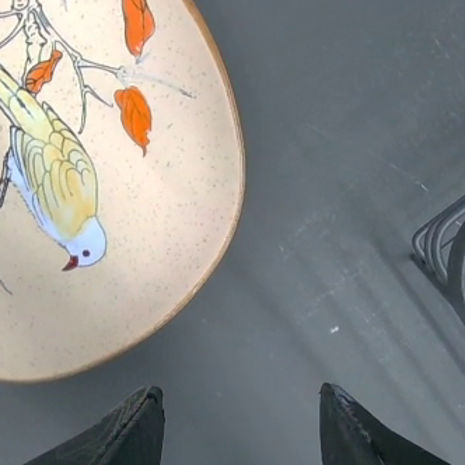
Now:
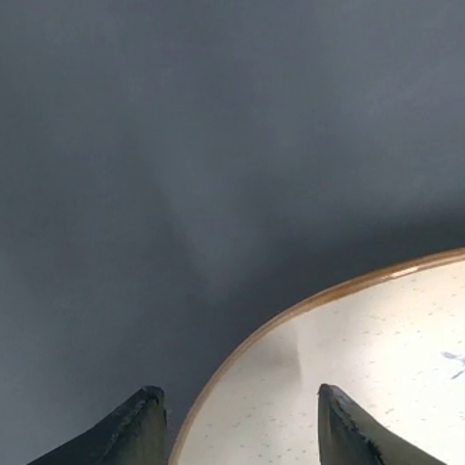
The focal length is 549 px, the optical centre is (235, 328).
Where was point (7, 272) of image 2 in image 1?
out of view
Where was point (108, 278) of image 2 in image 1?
out of view
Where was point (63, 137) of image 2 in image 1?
out of view
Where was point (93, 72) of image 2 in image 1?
out of view
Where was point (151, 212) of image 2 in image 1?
out of view
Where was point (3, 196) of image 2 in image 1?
out of view
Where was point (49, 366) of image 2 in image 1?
out of view
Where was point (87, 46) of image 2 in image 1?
out of view
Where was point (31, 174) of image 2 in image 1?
out of view
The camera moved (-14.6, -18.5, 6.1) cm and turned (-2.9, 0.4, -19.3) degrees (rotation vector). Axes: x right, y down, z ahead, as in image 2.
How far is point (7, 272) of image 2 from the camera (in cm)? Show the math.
In image 1: out of view, so can't triangulate
Depth ~ 18.2 cm
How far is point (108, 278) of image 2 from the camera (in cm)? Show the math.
In image 1: out of view, so can't triangulate
Depth ~ 17.9 cm
